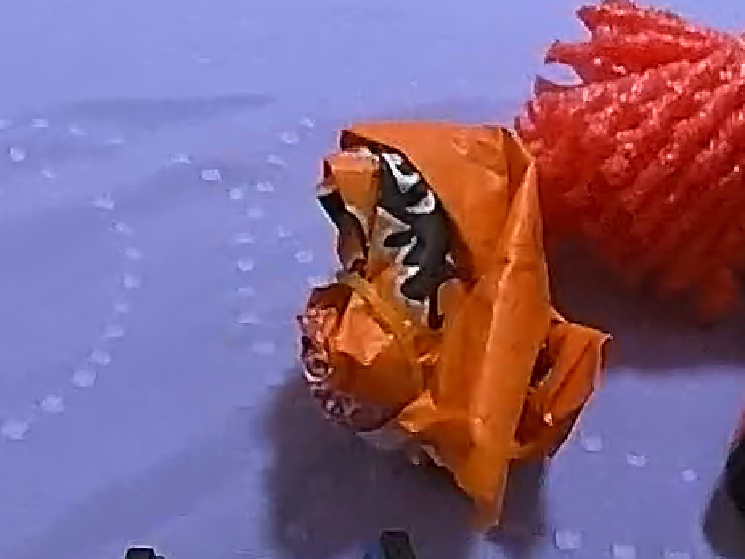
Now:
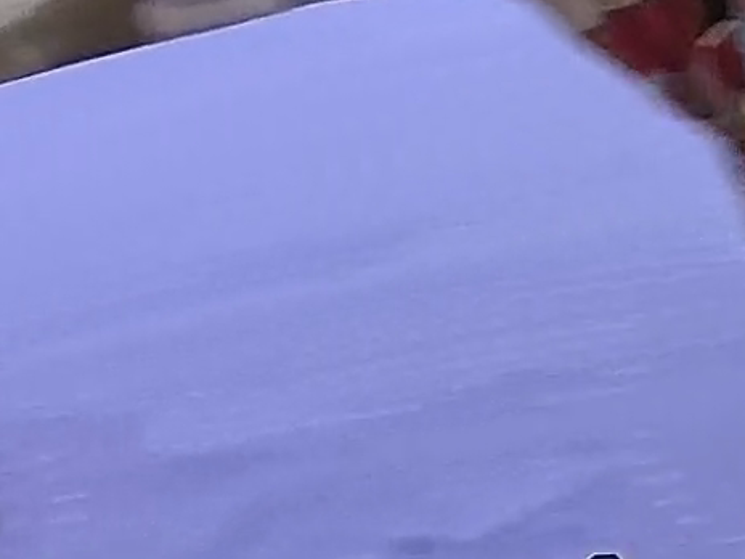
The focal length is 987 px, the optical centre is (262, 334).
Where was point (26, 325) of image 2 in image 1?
out of view
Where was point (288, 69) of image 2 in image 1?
out of view
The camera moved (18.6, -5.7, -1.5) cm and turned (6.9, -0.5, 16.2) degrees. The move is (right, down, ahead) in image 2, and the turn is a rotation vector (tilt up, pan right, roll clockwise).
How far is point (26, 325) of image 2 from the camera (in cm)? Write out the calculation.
Match in image 1: out of view, so can't triangulate
Depth by eye: about 24.0 cm
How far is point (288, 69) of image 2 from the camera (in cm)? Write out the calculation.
Match in image 1: out of view, so can't triangulate
Depth by eye: about 31.0 cm
